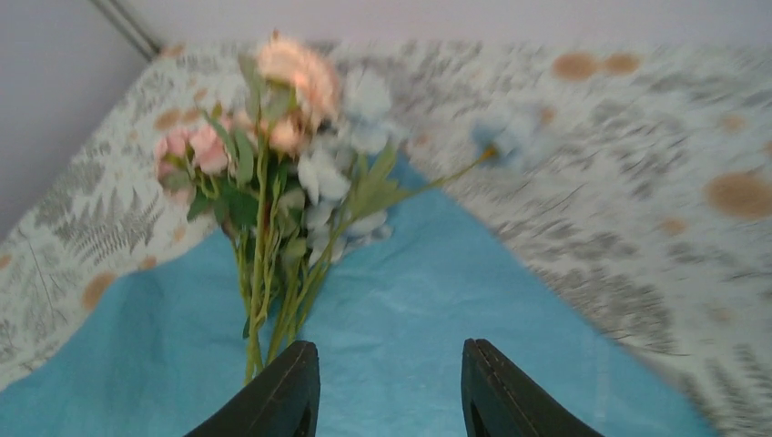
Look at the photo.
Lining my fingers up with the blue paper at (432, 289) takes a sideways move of 28 mm to the right.
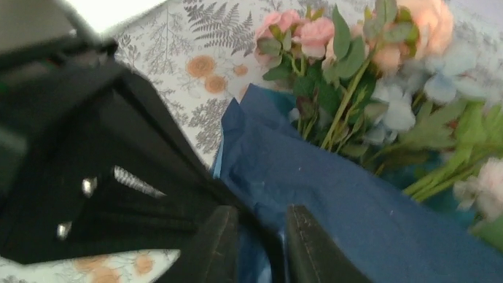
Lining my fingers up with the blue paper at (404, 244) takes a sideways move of 97 mm to the right.
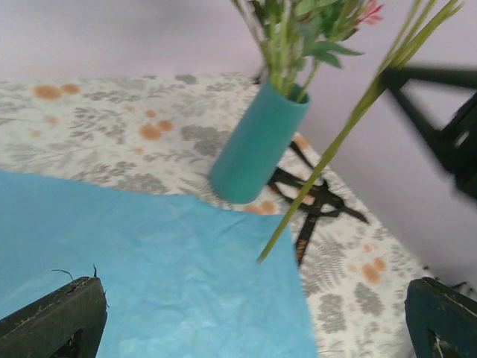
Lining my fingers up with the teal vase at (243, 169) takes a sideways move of 18 mm to the left.
